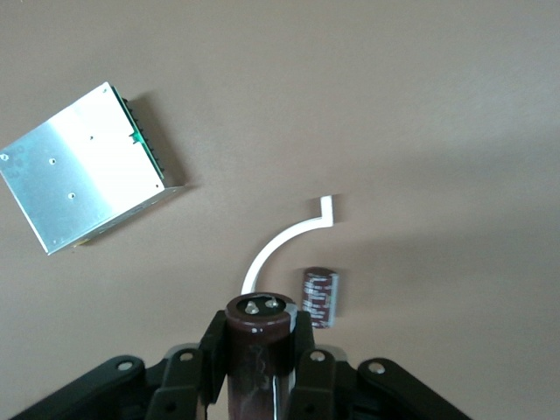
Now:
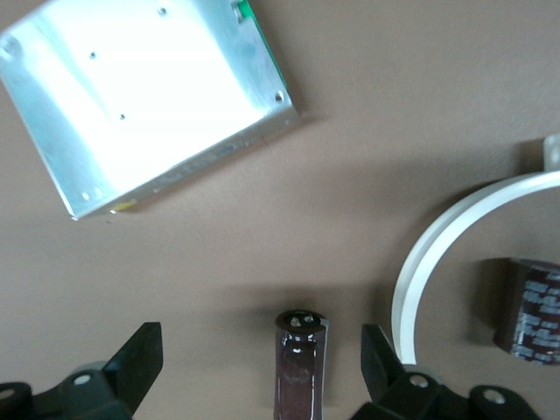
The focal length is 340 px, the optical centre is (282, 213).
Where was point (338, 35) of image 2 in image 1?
[202, 137]
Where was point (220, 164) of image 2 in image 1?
[139, 215]
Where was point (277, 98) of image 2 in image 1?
[157, 185]
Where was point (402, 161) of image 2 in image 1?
[245, 211]
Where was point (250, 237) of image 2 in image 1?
[161, 259]
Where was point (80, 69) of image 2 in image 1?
[47, 169]
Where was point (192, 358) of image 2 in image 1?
[131, 335]
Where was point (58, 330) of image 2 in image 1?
[44, 322]
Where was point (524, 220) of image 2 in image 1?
[317, 244]
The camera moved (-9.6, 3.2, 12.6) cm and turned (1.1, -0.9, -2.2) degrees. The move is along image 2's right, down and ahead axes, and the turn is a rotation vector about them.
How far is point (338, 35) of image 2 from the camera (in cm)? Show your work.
Match in image 1: (202, 137)
Lens distortion: small
Corrected for the turn = (202, 137) rotated by (-1.1, 0.9, 2.2) degrees = (211, 141)
Parallax in x = 211 − 338 = -127 px
Pixels from centre = 211 − 282 = -71 px
Depth = (focal length × move right − pixels from centre × move ahead) ÷ parallax = (340 × (-9.6) − (-71) × 12.6) ÷ (-127) = (-3264 − (-894.6)) ÷ (-127) = -2369.4 ÷ (-127) = 18.7 cm
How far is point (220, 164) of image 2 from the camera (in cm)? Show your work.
Match in image 1: (139, 215)
Lens distortion: small
Corrected for the turn = (139, 215) rotated by (-1.1, 0.9, 2.2) degrees = (145, 216)
Parallax in x = 145 − 220 = -75 px
Pixels from centre = 145 − 282 = -137 px
Depth = (focal length × move right − pixels from centre × move ahead) ÷ parallax = (340 × (-9.6) − (-137) × 12.6) ÷ (-75) = (-3264 − (-1726.2)) ÷ (-75) = -1537.8 ÷ (-75) = 20.5 cm
